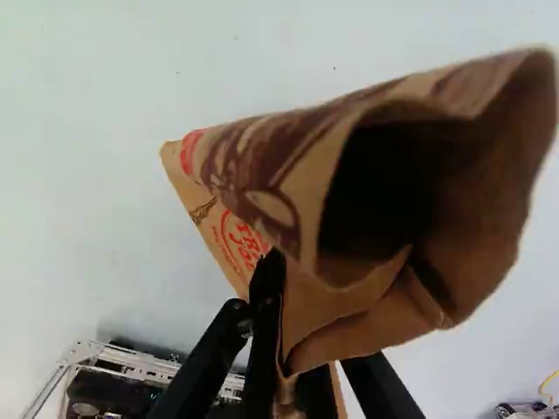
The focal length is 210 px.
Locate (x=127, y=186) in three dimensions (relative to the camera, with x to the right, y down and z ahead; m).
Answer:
(-0.279, -0.056, 0.362)

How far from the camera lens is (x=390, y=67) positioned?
1.076 feet

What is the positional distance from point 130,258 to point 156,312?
0.527 feet

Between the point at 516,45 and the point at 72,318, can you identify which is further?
the point at 72,318

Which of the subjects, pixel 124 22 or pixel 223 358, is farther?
pixel 124 22

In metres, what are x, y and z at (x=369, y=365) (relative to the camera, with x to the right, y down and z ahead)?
(0.037, 0.066, 0.093)

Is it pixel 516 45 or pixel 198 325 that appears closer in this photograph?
pixel 516 45

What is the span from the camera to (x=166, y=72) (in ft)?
0.98

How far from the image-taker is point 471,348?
0.73 m

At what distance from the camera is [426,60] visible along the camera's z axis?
1.079 ft

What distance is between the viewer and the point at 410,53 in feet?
1.06

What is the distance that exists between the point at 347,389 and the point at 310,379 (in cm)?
89.8

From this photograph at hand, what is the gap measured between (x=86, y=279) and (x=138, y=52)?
45.0 cm

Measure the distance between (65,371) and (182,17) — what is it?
694mm

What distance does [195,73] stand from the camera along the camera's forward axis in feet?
1.00

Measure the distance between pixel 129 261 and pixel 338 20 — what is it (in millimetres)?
562

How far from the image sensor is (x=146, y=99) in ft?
1.02

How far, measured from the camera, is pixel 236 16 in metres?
0.28

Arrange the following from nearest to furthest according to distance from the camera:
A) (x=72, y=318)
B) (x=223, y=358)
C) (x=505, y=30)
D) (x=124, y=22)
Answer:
(x=223, y=358)
(x=124, y=22)
(x=505, y=30)
(x=72, y=318)

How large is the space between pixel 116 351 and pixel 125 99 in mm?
553

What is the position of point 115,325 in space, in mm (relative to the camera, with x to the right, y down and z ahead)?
(-418, 259, 499)

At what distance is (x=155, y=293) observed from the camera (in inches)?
18.52

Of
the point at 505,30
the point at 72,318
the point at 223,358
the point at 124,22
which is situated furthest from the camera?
the point at 72,318
